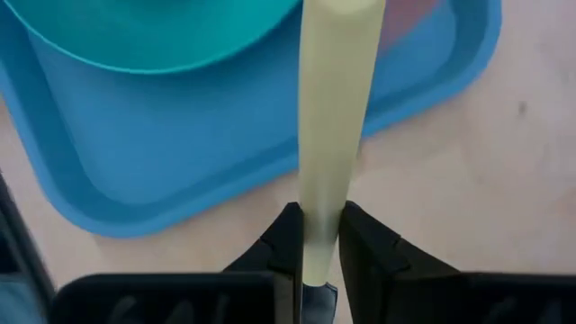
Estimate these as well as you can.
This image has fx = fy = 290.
Prompt: In three-dimensional space, how far apart are the surface at (202,48) and the surface at (437,115), in centimeters? A rough figure will do. Reply in plain English.
Response: Just about 18 centimetres.

Prompt: I need to know if the surface at (358,53) is closer than 16 centimetres to the camera. Reply YES or NO.
Response: YES

Prompt: Not the pixel distance, the real one: how far is the surface at (525,112) from the surface at (14,164), in centimeters? A rough figure will do. Reply in plain English.
Response: 40 centimetres or so.

Prompt: Give the depth of the surface at (54,174) relative to the camera. Measure in centimeters. A rough figure will do. Reply in plain English.
Response: Roughly 21 centimetres from the viewpoint.

Prompt: If I'm looking through this camera, how far away is the surface at (14,164), in centimeters? A rough figure will do. Reply in plain English.
Response: Somewhere near 23 centimetres.

Prompt: Is the separation between the surface at (525,112) and the camera under 30 centimetres? Reply YES or NO.
Response: YES

Prompt: the depth at the surface at (437,115), in centimeters? A rough figure will do. Reply in plain English.
Response: About 22 centimetres from the camera.

